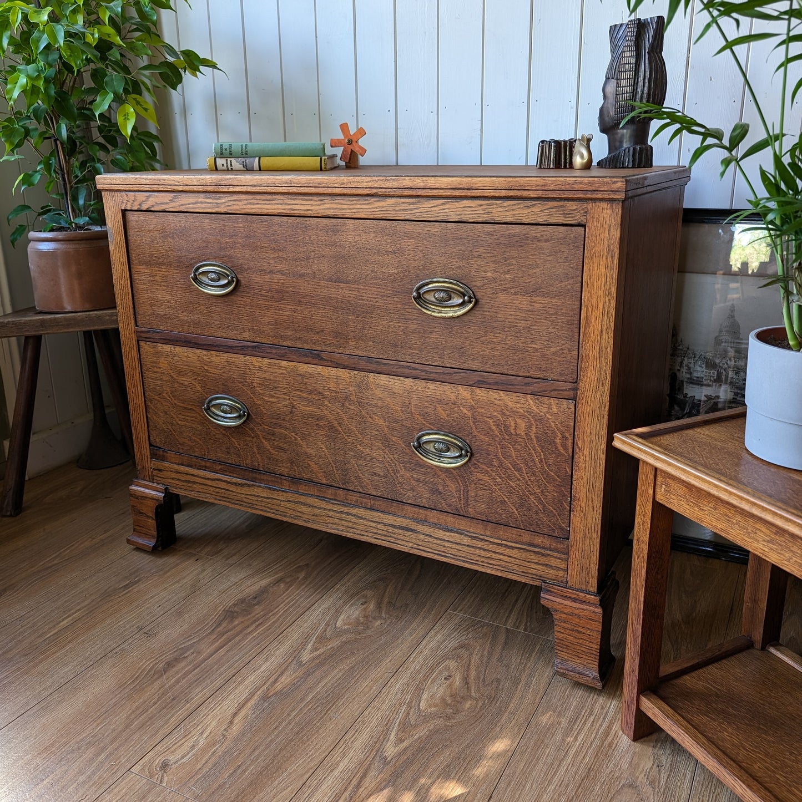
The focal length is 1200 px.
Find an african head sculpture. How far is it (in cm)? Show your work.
Pixel: (630, 87)
Edges: (620, 166), (641, 20)
Apparent size = √((641 − 620)² + (166 − 20)²) = 148 px
Physical size ≈ 23.3 cm
Depth = focal length × physical size / apparent size = 1200 × 23.3 / 148 = 188.9 cm
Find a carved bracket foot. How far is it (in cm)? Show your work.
Pixel: (582, 630)
Edges: (578, 590), (587, 684)
Apparent size = √((587 − 578)² + (684 − 590)²) = 94 px
Physical size ≈ 14.5 cm
Depth = focal length × physical size / apparent size = 1200 × 14.5 / 94 = 185.1 cm
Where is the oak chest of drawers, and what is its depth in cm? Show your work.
Pixel: (403, 359)
Edges: (118, 303), (660, 411)
Apparent size = √((660 − 118)² + (411 − 303)²) = 553 px
Physical size ≈ 87.2 cm
Depth = focal length × physical size / apparent size = 1200 × 87.2 / 553 = 189.2 cm
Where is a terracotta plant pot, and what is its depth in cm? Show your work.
Pixel: (71, 270)
Edges: (29, 233), (110, 306)
Apparent size = √((110 − 29)² + (306 − 233)²) = 109 px
Physical size ≈ 21.4 cm
Depth = focal length × physical size / apparent size = 1200 × 21.4 / 109 = 235.6 cm
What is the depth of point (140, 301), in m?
2.130
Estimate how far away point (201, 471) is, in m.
2.182
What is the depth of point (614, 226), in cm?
166.9
